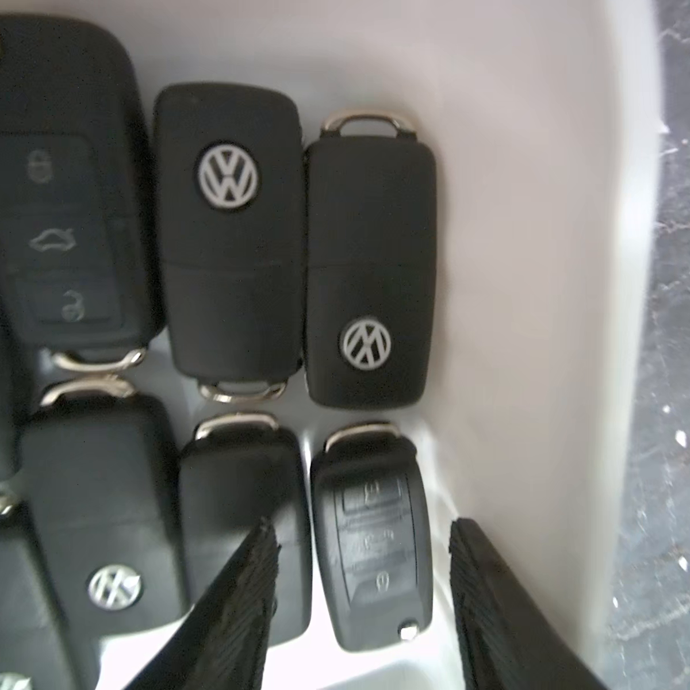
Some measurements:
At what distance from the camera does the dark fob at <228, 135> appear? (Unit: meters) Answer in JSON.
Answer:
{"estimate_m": 0.080}
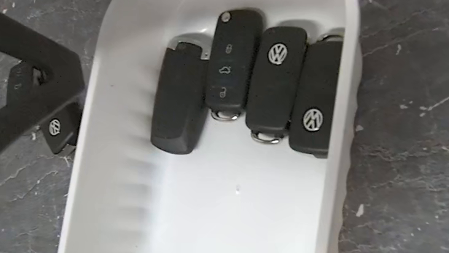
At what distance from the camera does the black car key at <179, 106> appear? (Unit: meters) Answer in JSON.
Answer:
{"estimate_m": 0.280}
